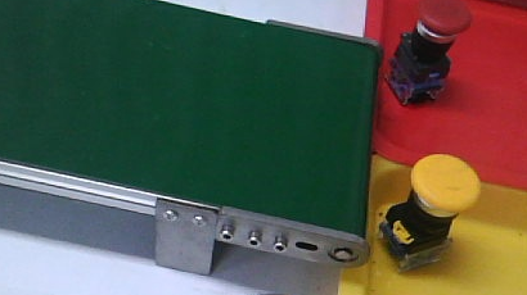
the yellow button at pixel column 444, row 181 aperture needed (cm): 3.7
sensor-to-red button at pixel column 444, row 14 distance (cm): 42.9
camera range to the yellow button at pixel column 444, row 181 (cm): 34.4
